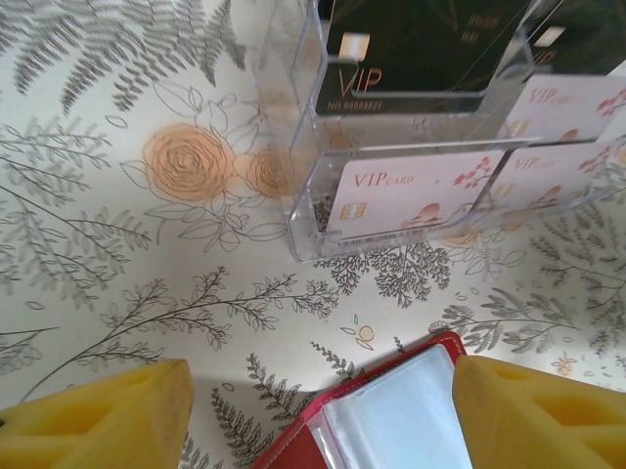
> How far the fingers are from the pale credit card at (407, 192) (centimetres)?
10.5 centimetres.
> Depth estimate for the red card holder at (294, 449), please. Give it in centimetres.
15.8 centimetres.
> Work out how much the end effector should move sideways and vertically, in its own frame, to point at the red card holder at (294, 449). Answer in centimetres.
Left: 1.1 centimetres; down: 7.8 centimetres.
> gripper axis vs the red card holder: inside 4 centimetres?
No.
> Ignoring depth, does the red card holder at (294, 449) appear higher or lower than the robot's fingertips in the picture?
Lower.
